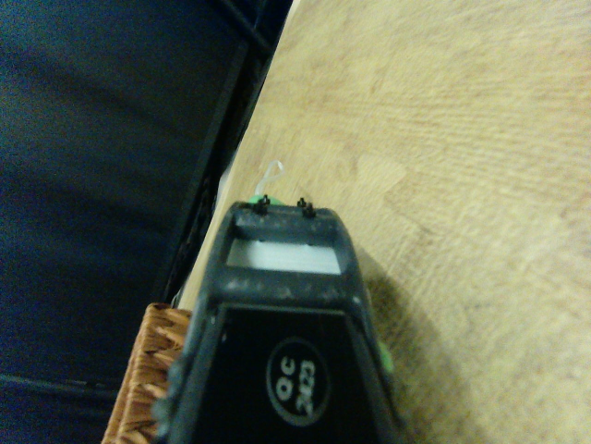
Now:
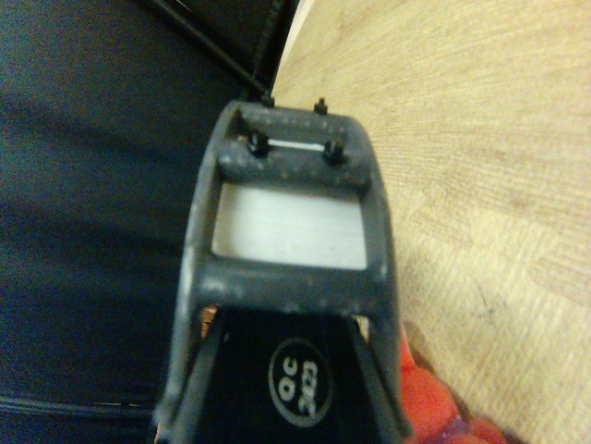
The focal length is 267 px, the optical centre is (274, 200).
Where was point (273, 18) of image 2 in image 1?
out of view
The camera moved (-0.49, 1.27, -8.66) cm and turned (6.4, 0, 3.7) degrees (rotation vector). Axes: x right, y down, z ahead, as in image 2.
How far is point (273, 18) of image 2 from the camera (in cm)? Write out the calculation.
Same point in image 1: out of view, so can't triangulate
Depth by eye ≈ 61.5 cm
